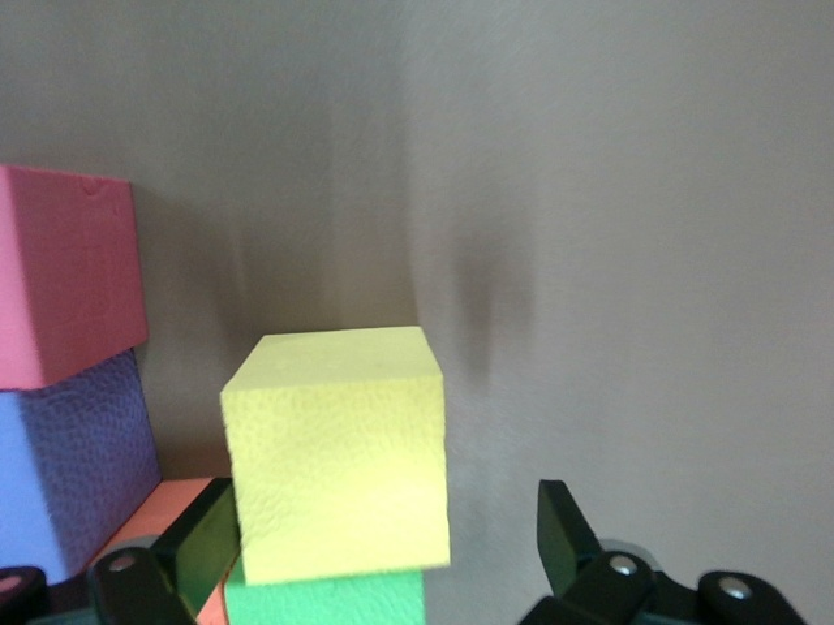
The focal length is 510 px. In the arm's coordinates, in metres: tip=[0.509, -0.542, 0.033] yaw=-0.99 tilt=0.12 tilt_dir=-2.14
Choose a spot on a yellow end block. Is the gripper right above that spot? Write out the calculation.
Yellow end block: pixel (340, 448)
Spot straight below the gripper: (389, 508)
Offset right in the picture ≈ -0.011 m
Offset up in the picture ≈ 0.034 m
Picture right, in the arm's axes = (cos(yaw), sin(yaw)) = (cos(-0.99), sin(-0.99)) = (0.549, -0.836)
Picture up, in the arm's axes = (-sin(yaw), cos(yaw)) = (0.836, 0.549)
Move = offset right × picture right + offset up × picture up = -0.011 × (0.549, -0.836) + 0.034 × (0.836, 0.549) = (0.022, 0.028) m
New position = tip + move = (0.509, -0.542) + (0.022, 0.028) = (0.531, -0.514) m
Length of the move = √(0.022² + 0.028²) = 0.036 m
Lined up (within 0.02 m)? 0.036 ≥ 0.02, so no
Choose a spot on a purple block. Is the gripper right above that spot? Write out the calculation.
Purple block: pixel (73, 457)
Spot straight below the gripper: (389, 508)
Offset right in the picture ≈ -0.096 m
Offset up in the picture ≈ 0.023 m
Picture right, in the arm's axes = (cos(yaw), sin(yaw)) = (cos(-0.99), sin(-0.99)) = (0.549, -0.836)
Picture up, in the arm's axes = (-sin(yaw), cos(yaw)) = (0.836, 0.549)
Move = offset right × picture right + offset up × picture up = -0.096 × (0.549, -0.836) + 0.023 × (0.836, 0.549) = (-0.033, 0.093) m
New position = tip + move = (0.509, -0.542) + (-0.033, 0.093) = (0.476, -0.449) m
Length of the move = √((-0.033)² + 0.093²) = 0.099 m
Lined up (within 0.02 m)? 0.099 ≥ 0.02, so no
